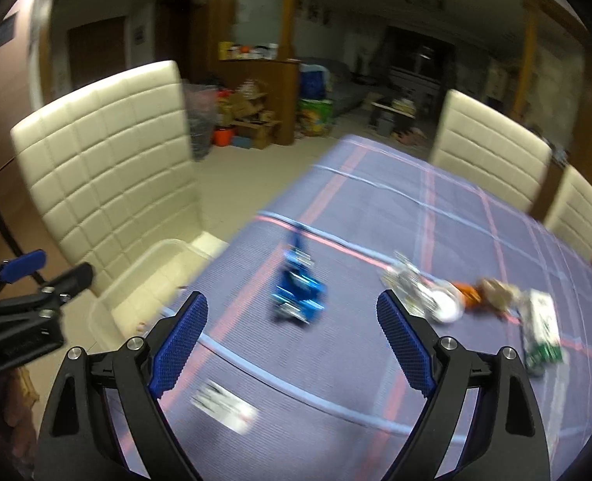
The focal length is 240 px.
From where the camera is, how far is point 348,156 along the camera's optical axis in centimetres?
45.4

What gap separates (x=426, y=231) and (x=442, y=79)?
233.21 inches

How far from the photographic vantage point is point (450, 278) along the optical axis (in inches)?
9.89

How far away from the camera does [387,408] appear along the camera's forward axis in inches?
5.90

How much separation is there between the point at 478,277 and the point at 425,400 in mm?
192

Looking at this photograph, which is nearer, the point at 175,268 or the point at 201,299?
the point at 201,299

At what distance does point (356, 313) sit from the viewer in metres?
0.216

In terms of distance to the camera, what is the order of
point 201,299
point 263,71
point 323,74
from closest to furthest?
point 201,299 → point 263,71 → point 323,74

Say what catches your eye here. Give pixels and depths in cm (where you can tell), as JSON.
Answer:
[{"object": "purple tablecloth", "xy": [370, 224], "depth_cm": 30.9}, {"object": "white label", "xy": [224, 407], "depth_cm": 14.4}, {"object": "clear blister pack", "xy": [421, 291]}, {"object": "white-and-green box", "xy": [541, 329]}, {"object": "blue foil wrapper", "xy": [298, 291], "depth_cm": 20.1}]

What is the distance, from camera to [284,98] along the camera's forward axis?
6.415ft

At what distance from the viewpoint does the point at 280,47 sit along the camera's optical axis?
5.430ft

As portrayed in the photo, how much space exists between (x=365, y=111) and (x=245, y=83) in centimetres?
262.3

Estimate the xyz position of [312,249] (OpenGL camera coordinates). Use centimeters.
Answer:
(1.8, -1.0, -26.9)

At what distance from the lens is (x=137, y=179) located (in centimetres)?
42.5

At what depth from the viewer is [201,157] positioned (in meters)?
2.023

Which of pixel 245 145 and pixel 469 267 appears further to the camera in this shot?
pixel 245 145

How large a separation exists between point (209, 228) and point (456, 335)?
1.394 m

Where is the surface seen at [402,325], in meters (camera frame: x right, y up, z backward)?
(0.043, -0.035, -0.087)
